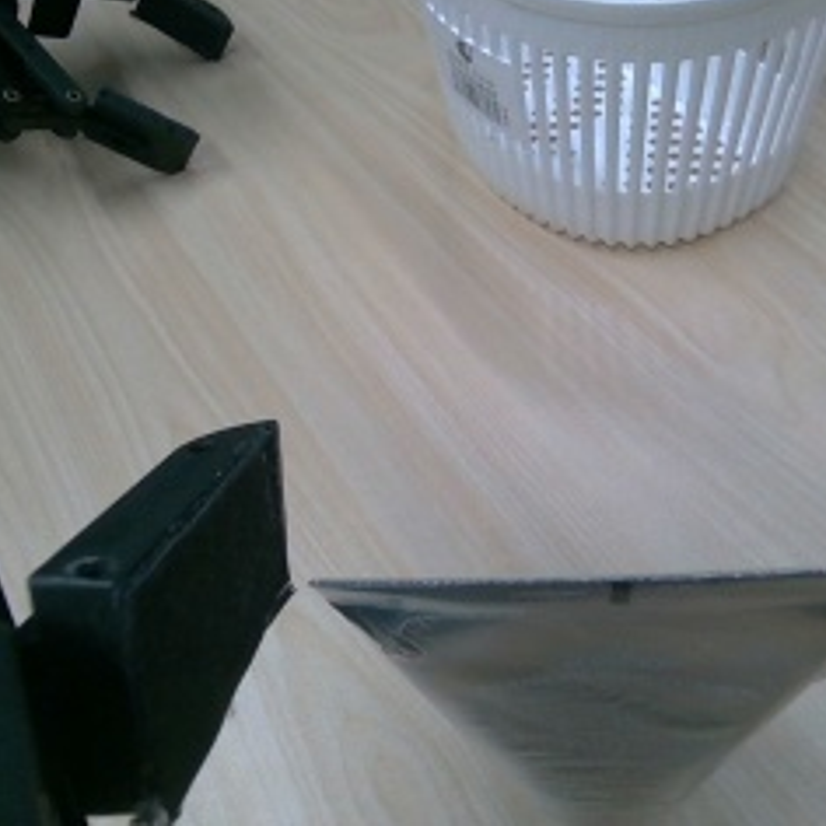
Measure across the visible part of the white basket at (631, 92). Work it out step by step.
Physical size ≈ 12.3 cm
Edges: (453, 115), (806, 115)
Apparent size = 806 - 453 = 353 px
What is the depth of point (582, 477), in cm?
23.9
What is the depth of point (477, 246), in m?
0.294
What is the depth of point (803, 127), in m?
0.267
